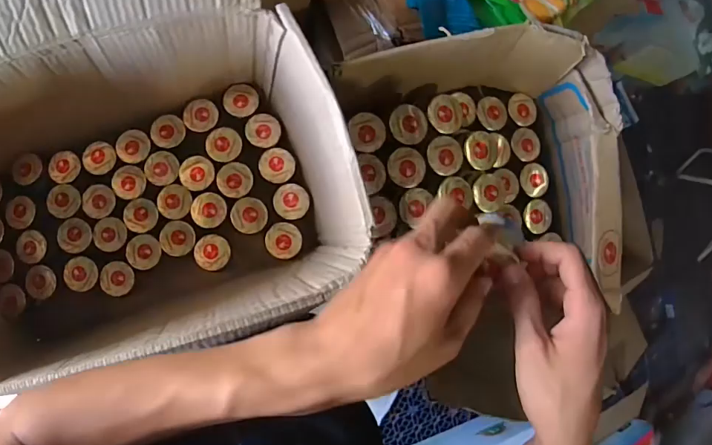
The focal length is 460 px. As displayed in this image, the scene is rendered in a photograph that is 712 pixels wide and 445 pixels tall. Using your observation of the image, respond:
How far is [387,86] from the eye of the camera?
55.7 cm

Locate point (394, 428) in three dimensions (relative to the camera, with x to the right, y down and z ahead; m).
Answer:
(0.158, 0.679, 1.442)

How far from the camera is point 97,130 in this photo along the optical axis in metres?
0.541

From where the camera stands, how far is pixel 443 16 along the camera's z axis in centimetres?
56.4

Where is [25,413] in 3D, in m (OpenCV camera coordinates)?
(-0.211, 0.124, 0.221)

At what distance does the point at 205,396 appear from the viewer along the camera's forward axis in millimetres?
234

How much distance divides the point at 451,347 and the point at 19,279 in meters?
0.554

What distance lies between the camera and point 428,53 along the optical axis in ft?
1.522

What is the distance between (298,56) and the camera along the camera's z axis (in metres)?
0.424

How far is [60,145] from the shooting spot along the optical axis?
52.2 cm

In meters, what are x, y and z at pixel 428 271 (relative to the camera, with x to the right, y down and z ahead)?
(0.039, 0.025, 0.243)

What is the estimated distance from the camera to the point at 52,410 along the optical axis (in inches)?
8.74

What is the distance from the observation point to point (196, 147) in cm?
58.8

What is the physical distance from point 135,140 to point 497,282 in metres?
0.498
